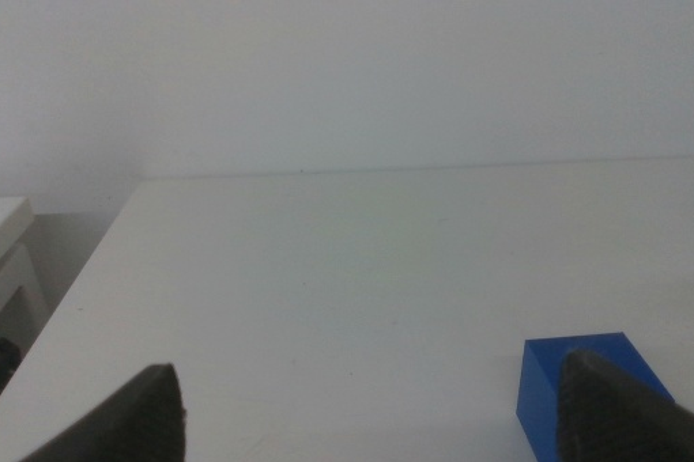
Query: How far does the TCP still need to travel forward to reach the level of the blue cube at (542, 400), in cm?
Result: 14.9 centimetres from the fingertips.
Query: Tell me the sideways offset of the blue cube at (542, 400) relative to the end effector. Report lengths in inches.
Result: Probably 3.4 inches right.
